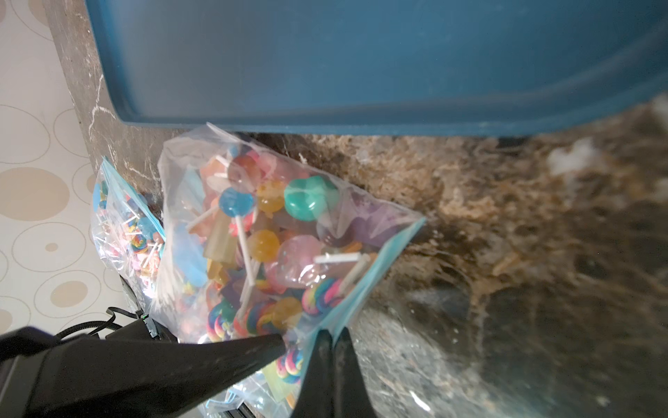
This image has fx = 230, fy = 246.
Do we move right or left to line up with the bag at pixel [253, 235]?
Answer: Left
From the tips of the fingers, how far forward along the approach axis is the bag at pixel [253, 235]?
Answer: 2.9 centimeters
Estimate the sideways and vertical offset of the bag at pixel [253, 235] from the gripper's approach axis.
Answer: 3.8 centimeters to the left, 2.8 centimeters up
